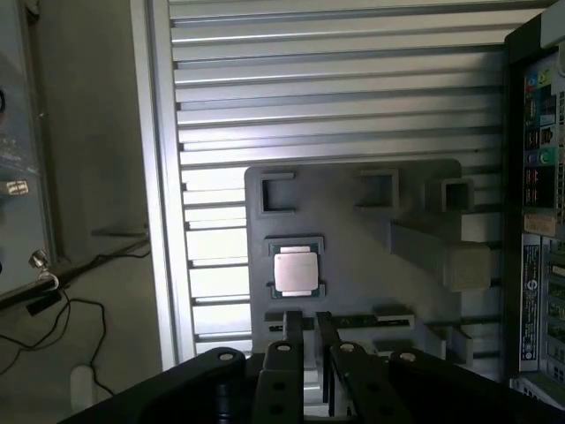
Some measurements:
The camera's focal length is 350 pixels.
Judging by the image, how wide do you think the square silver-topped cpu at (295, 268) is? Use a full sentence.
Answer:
A grasp on the square silver-topped cpu at (295, 268) requires a jaw opening of about 4.1 centimetres.
